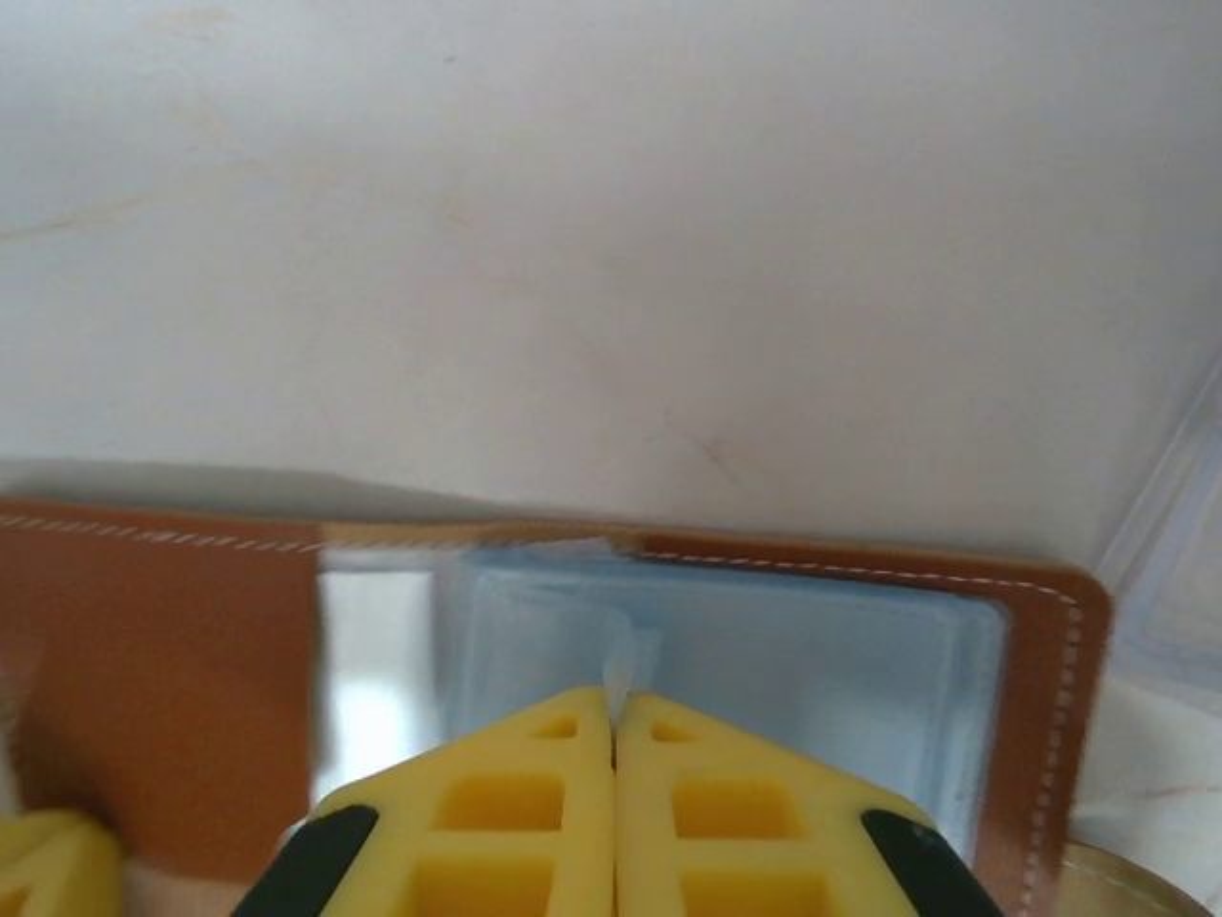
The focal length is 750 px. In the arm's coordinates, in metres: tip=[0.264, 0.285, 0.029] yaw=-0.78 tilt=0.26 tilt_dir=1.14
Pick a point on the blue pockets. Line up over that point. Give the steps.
Blue pockets: pixel (802, 660)
Where the gripper would land: (623, 690)
Offset right in the picture ≈ 0.023 m
Offset up in the picture ≈ 0.006 m
Picture right, in the arm's axes = (cos(yaw), sin(yaw)) = (cos(-0.78), sin(-0.78)) = (0.711, -0.703)
Picture up, in the arm's axes = (-sin(yaw), cos(yaw)) = (0.703, 0.711)
Move = offset right × picture right + offset up × picture up = 0.023 × (0.711, -0.703) + 0.006 × (0.703, 0.711) = (0.021, -0.012) m
Target = tip + move = (0.264, 0.285) + (0.021, -0.012) = (0.285, 0.273) m
Length of the move = √(0.021² + (-0.012)²) = 0.024 m
Lined up before the move (within 0.02 m)? 0.024 ≥ 0.02, so no
